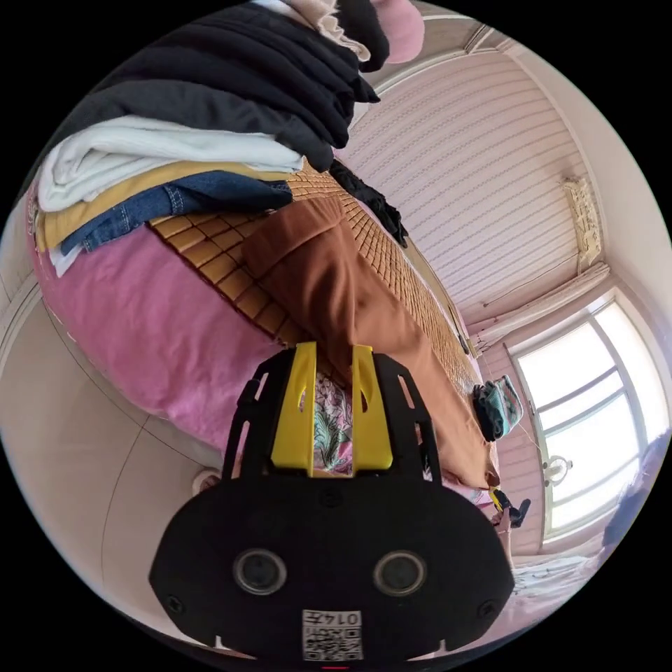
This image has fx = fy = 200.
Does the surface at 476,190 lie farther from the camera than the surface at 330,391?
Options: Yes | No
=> Yes
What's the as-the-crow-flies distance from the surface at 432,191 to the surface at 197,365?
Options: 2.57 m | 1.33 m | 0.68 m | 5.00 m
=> 2.57 m
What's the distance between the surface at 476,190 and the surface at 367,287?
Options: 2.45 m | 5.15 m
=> 2.45 m
